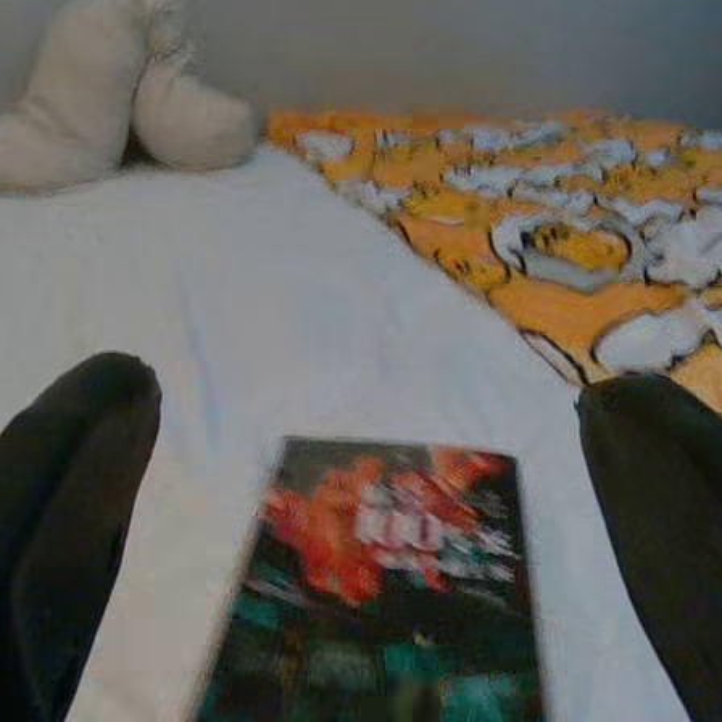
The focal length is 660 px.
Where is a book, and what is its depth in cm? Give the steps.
Pixel: (382, 579)
Edges: (244, 580), (527, 580)
Size in pixels = 527 - 244 = 283 px
Physical size ~ 13.4 cm
Depth = focal length * physical size / size in pixels = 660 * 13.4 / 283 = 31.3 cm
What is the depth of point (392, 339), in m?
0.548
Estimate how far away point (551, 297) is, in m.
0.589
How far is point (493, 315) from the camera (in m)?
0.580
